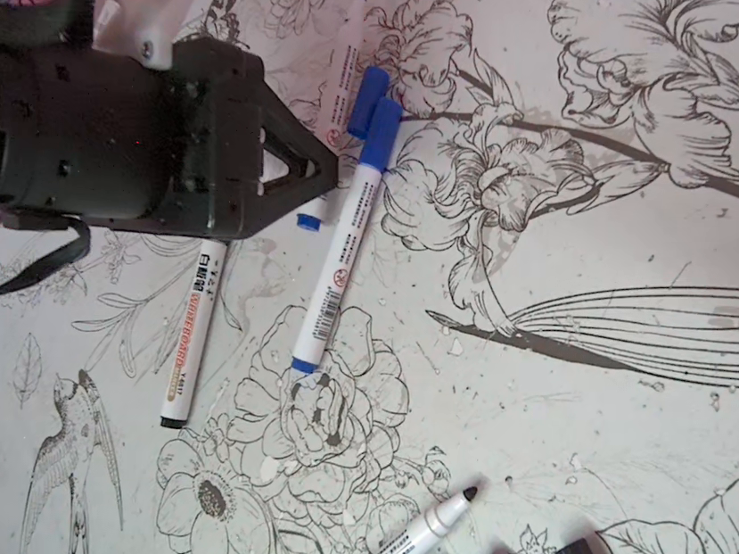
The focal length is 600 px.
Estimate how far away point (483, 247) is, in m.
0.28
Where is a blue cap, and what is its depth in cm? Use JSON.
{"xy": [377, 79], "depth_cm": 31.7}
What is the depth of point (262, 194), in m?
0.28
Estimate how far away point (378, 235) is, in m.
0.31
